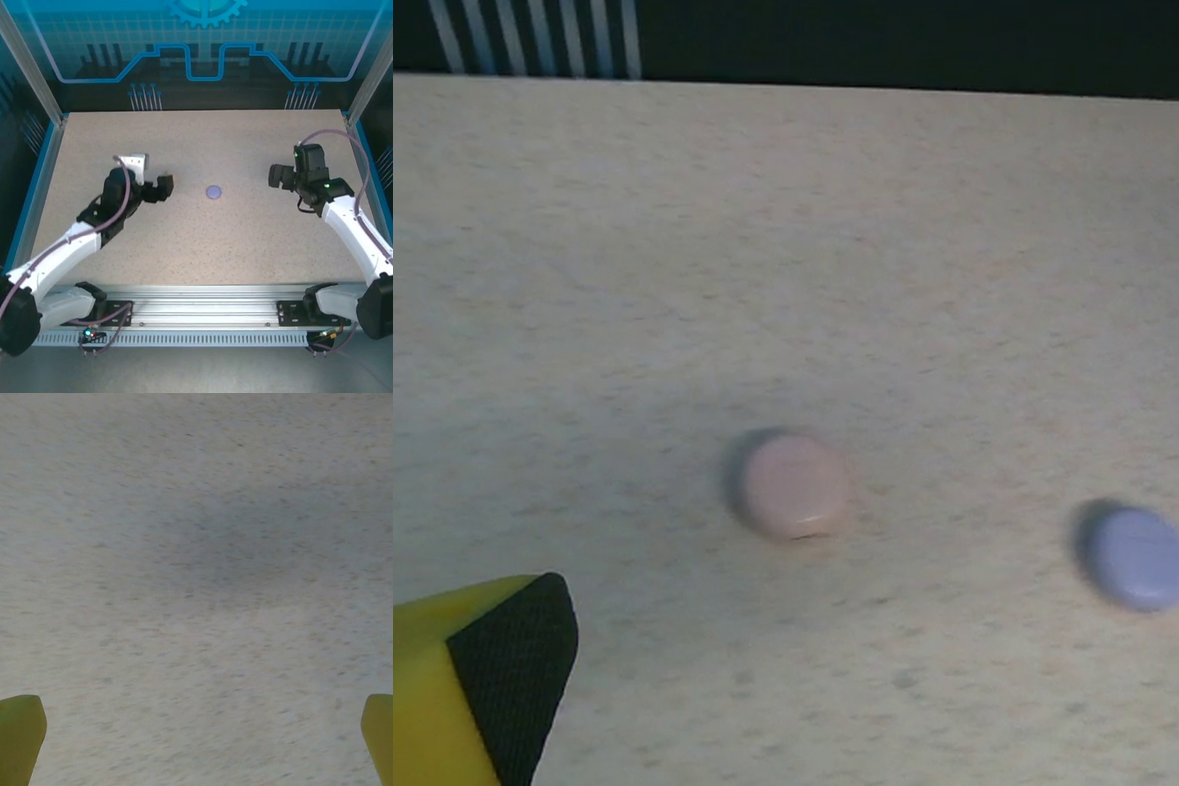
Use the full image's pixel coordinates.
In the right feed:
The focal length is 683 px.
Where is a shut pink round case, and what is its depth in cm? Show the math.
Position in the image: (795, 482)
Edges: (741, 486), (849, 486)
Size in pixels = 849 - 741 = 108 px
Actual size ≈ 4.7 cm
Depth = focal length × actual size / size in pixels = 683 × 4.7 / 108 = 29.7 cm
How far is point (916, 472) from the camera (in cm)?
33.4
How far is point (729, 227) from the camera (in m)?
0.408
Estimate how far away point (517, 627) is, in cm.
8.5
